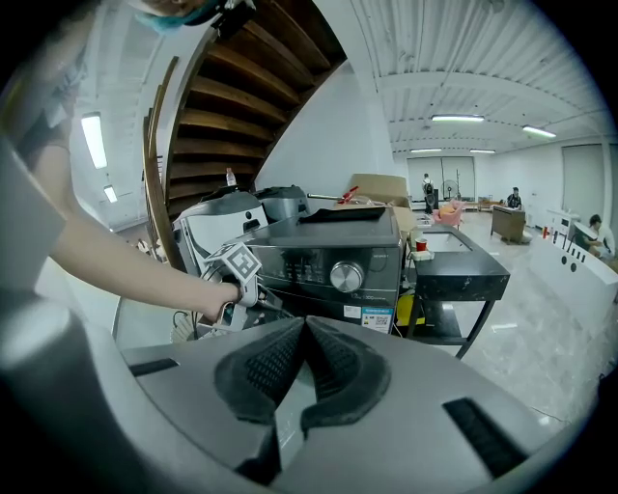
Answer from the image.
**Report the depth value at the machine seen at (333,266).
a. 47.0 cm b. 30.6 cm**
b. 30.6 cm

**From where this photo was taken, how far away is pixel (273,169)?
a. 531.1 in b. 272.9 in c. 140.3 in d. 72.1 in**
d. 72.1 in

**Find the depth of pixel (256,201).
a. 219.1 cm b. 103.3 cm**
b. 103.3 cm

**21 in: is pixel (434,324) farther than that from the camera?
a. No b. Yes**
b. Yes

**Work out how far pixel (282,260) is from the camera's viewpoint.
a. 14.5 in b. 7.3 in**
a. 14.5 in

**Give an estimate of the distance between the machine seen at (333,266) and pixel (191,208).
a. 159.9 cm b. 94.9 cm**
b. 94.9 cm

